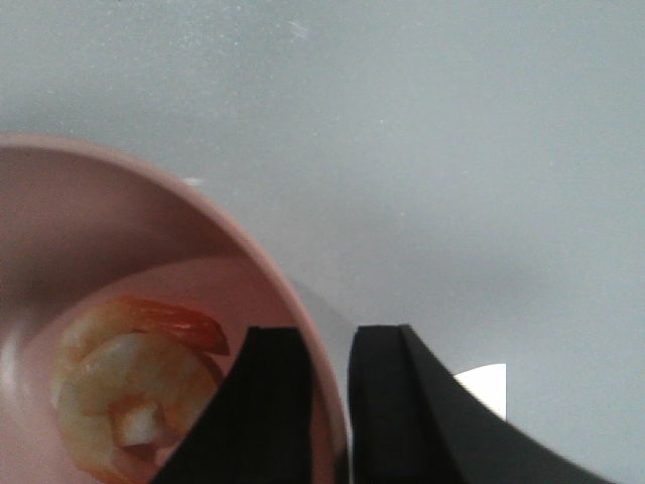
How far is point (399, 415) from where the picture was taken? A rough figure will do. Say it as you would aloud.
eight centimetres

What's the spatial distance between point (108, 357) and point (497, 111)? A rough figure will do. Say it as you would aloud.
fourteen centimetres

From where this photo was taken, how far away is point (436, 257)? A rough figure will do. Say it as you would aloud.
sixteen centimetres

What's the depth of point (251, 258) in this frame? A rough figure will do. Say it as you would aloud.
fifteen centimetres

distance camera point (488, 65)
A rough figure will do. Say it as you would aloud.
sixteen centimetres

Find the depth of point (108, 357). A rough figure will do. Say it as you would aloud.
fifteen centimetres

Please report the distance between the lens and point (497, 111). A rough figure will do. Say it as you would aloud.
sixteen centimetres

